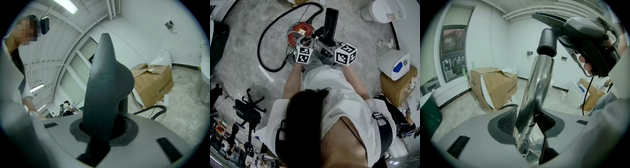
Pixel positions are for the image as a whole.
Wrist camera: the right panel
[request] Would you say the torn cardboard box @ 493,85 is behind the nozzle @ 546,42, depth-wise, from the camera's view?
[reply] yes
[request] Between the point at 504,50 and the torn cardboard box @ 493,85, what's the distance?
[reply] I get 178.3 centimeters.
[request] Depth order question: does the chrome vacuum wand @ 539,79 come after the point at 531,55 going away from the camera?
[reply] no
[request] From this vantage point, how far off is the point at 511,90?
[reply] The depth is 101.4 centimeters.
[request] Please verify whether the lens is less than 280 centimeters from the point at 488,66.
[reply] yes
